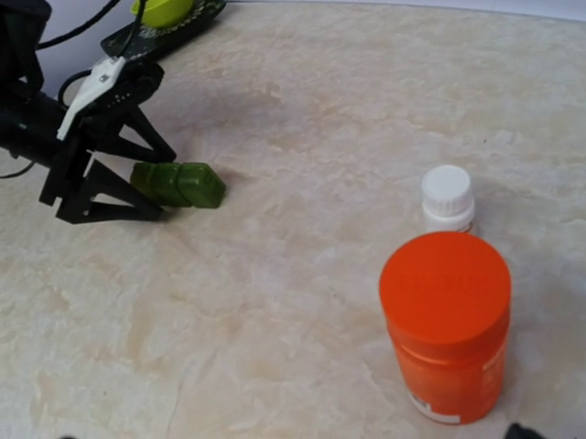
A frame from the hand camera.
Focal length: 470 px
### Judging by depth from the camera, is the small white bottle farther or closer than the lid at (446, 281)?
farther

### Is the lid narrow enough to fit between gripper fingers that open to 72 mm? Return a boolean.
True

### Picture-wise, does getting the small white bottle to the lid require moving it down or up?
down

